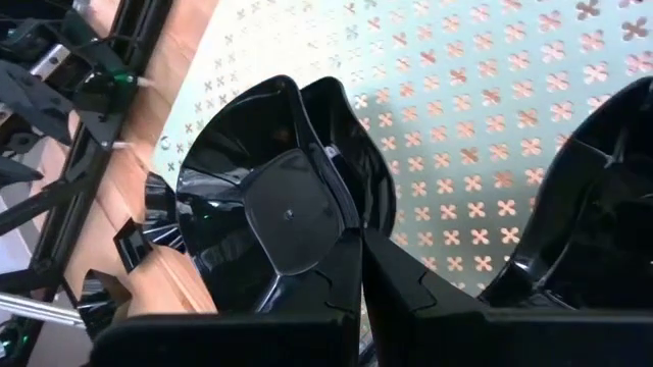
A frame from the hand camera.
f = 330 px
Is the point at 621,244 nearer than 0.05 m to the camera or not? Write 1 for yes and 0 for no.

0

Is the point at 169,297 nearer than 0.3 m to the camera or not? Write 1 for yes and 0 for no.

0

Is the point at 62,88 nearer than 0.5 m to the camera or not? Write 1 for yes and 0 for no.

1

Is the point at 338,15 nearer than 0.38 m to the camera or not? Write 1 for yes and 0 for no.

1

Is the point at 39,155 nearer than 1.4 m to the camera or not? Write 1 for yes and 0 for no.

1

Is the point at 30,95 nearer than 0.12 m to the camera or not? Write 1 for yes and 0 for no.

0

